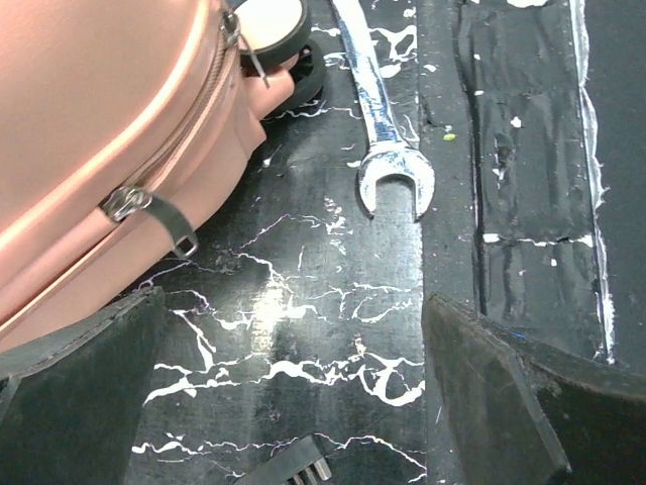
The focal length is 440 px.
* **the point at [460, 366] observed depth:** 11.7 centimetres
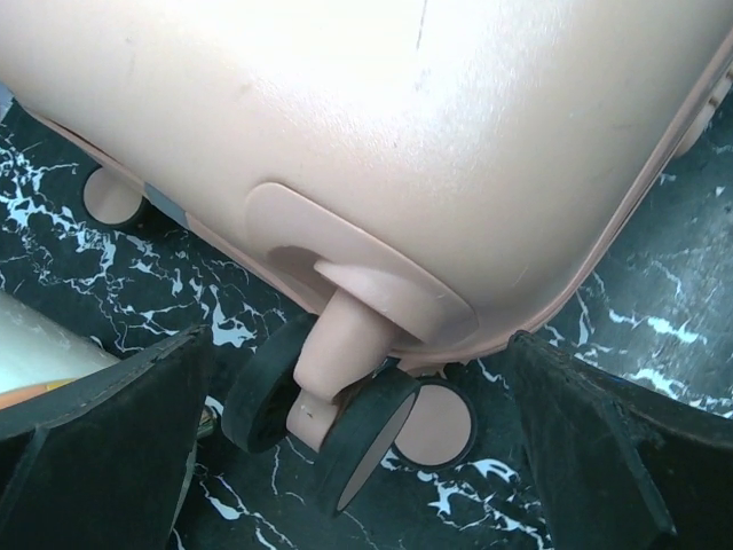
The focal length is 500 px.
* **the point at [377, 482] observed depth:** 33.5 centimetres
